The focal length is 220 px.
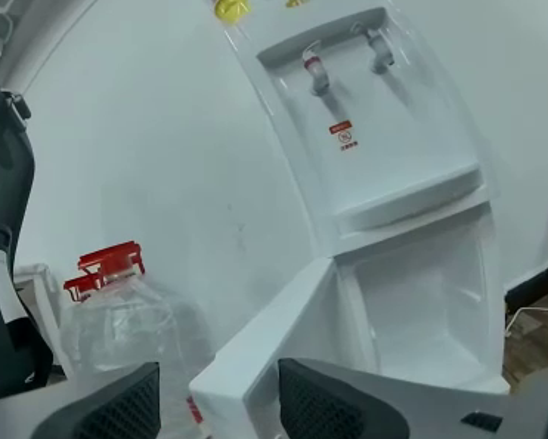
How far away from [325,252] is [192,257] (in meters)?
0.495

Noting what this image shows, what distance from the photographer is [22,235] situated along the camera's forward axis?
2.950 feet

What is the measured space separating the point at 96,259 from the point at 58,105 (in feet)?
4.227

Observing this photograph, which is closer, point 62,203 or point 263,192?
point 263,192

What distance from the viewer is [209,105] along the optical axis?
26.52 inches

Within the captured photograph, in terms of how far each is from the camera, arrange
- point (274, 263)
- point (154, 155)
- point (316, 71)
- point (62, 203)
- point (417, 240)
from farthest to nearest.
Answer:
point (62, 203) → point (154, 155) → point (274, 263) → point (417, 240) → point (316, 71)

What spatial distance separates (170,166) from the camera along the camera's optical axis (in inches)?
27.42

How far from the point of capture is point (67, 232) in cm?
80.0

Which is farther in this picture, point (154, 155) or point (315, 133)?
point (154, 155)

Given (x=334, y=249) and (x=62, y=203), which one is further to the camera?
(x=62, y=203)

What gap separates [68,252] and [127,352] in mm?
984

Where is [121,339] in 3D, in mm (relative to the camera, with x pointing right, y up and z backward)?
(-213, -170, -239)

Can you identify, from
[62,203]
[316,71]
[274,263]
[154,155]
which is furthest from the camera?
[62,203]

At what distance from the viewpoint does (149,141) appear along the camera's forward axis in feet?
2.337

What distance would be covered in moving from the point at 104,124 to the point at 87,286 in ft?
2.392

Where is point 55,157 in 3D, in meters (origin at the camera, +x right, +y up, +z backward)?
(-1.118, 0.391, -0.825)

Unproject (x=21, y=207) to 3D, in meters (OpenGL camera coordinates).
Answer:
(-0.703, 0.070, -0.386)

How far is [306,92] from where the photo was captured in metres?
0.358

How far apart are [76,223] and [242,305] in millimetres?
880

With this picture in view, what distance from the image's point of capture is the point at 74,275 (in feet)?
2.593

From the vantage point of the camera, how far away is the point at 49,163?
837 millimetres

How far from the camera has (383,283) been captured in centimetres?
35.7

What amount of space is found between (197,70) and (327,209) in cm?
69.3
